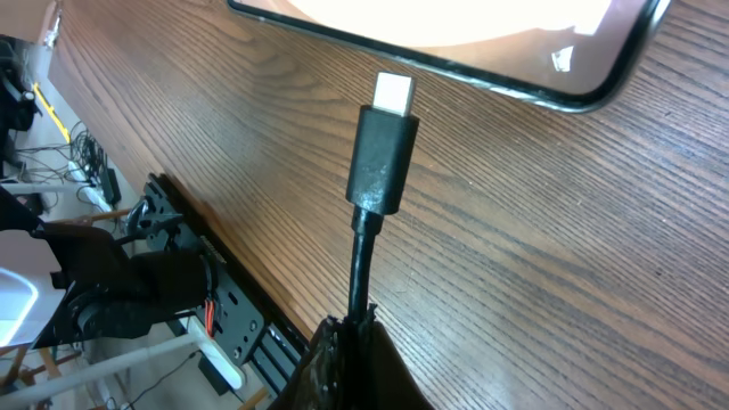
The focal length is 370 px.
Find the difference in distance from the camera, the surface at x=343, y=81 versus the surface at x=44, y=313.

7cm

Find the difference in distance from the camera, the surface at x=338, y=308 versus the surface at x=443, y=139.

5cm

Find the difference in distance from the camera, the surface at x=152, y=132 versus the surface at x=686, y=313.

27cm

How far from the camera would you say the surface at x=27, y=93 is?

313cm

